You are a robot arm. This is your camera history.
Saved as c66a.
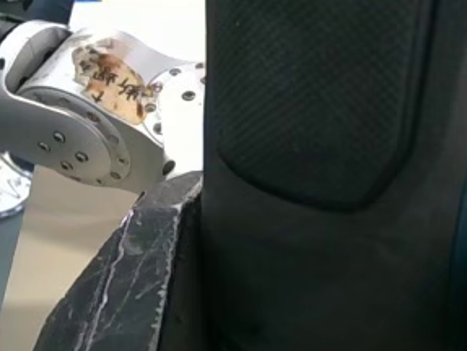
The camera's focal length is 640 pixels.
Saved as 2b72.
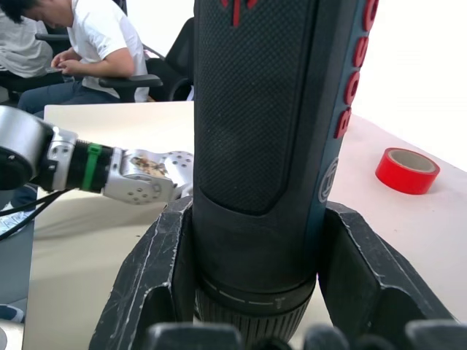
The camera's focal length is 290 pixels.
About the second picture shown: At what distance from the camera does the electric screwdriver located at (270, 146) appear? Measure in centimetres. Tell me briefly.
Roughly 5.8 cm from the viewpoint.
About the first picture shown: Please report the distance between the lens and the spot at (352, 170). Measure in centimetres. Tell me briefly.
Estimated at 6.1 cm.
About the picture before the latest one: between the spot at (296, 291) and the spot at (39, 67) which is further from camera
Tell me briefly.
Farther: the spot at (39, 67)
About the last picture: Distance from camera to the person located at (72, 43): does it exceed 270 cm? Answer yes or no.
No.
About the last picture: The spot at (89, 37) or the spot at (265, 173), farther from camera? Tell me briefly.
The spot at (89, 37) is the farther one.
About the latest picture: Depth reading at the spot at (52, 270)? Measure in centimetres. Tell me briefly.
Looks like 27.3 cm.
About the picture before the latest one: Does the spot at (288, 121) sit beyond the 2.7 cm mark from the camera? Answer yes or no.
Yes.
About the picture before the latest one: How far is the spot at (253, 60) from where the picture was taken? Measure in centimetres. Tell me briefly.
Close to 6.2 cm.
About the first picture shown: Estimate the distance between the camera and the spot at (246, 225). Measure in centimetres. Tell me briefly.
Looks like 7.1 cm.
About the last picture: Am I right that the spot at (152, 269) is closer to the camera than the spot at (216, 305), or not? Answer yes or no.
Yes.
